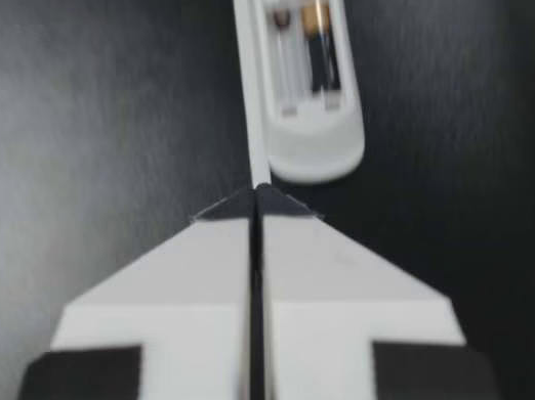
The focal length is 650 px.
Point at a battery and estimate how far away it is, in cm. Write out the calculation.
Location: (316, 17)
Opposite edges: (307, 45), (333, 42)
Apparent size = sqrt((333 - 307)^2 + (45 - 42)^2) = 26 px
Real size: about 1.2 cm
Depth = focal length * real size / apparent size = 650 * 1.2 / 26 = 30.0 cm
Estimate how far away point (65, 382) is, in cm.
6.0
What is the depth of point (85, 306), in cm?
6.9
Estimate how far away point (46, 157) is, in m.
0.328
